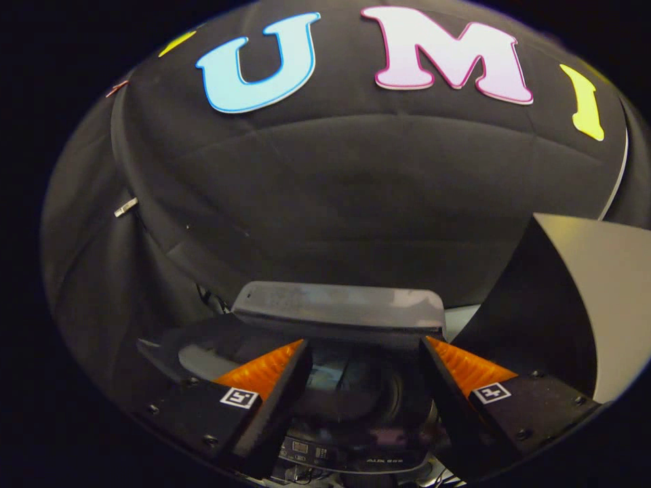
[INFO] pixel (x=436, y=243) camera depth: 0.550 m.
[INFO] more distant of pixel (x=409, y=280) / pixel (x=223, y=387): Pixel (x=409, y=280).
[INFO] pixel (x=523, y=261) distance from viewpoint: 0.133 m.
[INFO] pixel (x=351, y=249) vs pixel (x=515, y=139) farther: Pixel (x=351, y=249).
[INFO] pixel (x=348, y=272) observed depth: 0.697 m.
